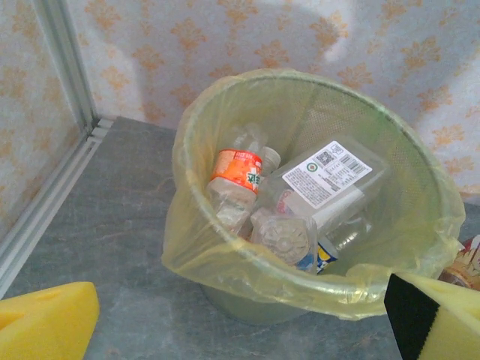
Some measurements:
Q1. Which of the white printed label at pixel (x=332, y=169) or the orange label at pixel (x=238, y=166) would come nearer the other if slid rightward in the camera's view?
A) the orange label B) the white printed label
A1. A)

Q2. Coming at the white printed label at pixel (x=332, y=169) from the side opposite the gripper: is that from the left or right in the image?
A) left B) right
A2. B)

